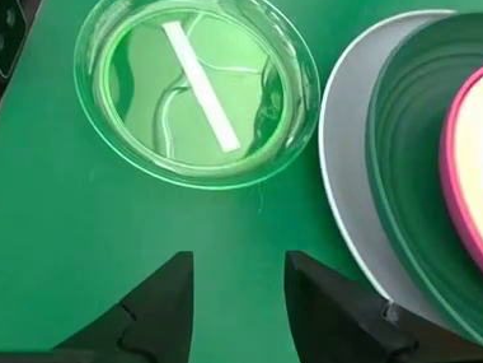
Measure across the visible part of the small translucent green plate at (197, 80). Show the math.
Physical size: about 16.4 cm
Edge pixels: (80, 30), (313, 130)
Size in the image = sqrt((313 - 80)^2 + (130 - 30)^2) = 254 px
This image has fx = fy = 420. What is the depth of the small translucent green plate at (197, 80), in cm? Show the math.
Distance from the camera = focal length * physical size / size in the image = 420 * 16.4 / 254 = 27.1 cm
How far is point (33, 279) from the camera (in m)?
0.221
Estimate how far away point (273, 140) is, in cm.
26.8
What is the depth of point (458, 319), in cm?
21.3
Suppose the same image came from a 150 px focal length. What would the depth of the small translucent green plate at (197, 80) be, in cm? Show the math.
Distance from the camera = focal length * physical size / size in the image = 150 * 16.4 / 254 = 9.7 cm
